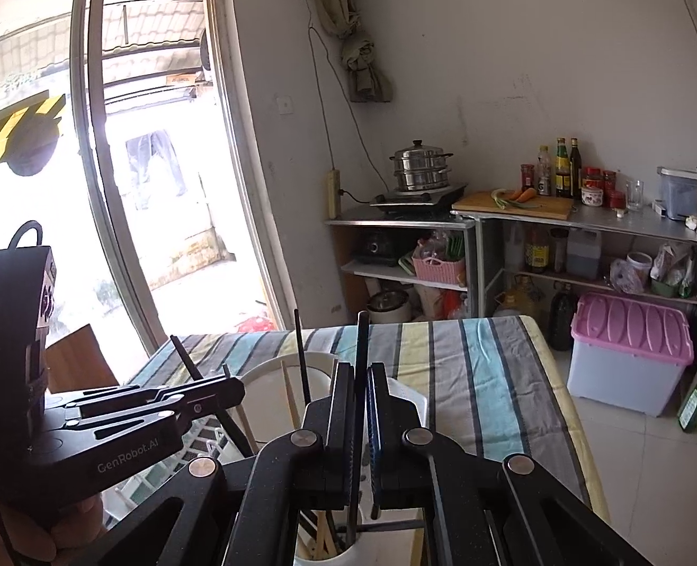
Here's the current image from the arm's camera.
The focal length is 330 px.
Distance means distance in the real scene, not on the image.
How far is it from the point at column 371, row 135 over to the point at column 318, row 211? 56 cm
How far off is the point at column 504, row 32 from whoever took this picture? 104 cm
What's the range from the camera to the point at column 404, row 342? 50 cm
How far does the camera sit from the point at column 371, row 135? 167 cm
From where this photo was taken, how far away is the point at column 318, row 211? 153 cm
